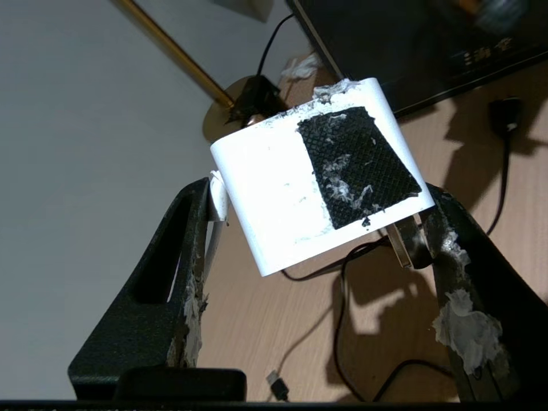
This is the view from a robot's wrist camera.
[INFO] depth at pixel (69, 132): 445 mm.
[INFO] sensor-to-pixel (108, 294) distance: 481 mm.
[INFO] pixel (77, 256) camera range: 454 mm.
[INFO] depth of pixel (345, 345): 372 mm.
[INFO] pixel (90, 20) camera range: 460 mm.
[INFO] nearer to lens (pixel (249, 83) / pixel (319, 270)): Pixel (319, 270).
